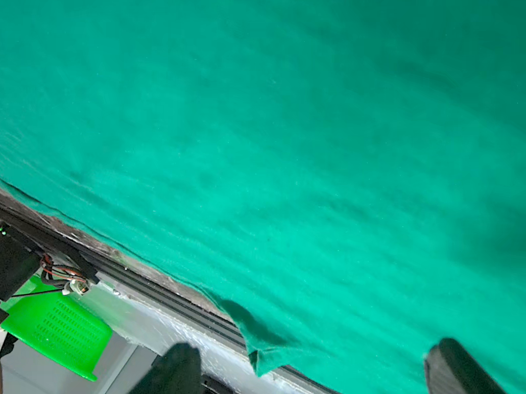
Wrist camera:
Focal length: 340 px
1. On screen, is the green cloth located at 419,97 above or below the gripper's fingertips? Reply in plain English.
In the image, the green cloth located at 419,97 is above the gripper's fingertips.
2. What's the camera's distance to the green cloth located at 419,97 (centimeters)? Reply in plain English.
I'd estimate 7 cm.
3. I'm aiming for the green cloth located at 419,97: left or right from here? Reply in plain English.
Easy: right.
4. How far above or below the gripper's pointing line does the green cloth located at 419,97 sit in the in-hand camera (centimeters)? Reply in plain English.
Should be 7 cm up.
